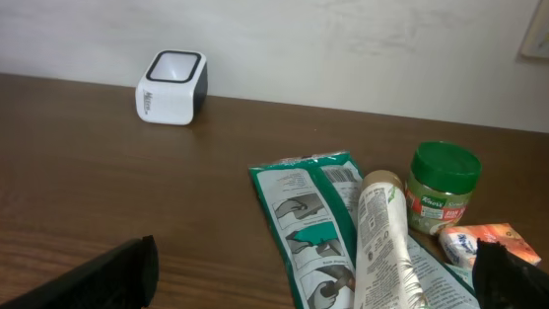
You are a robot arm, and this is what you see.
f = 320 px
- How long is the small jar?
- 0.098 meters
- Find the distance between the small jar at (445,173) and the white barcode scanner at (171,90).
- 0.403 meters
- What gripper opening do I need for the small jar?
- 0.062 meters
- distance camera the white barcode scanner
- 0.490 meters
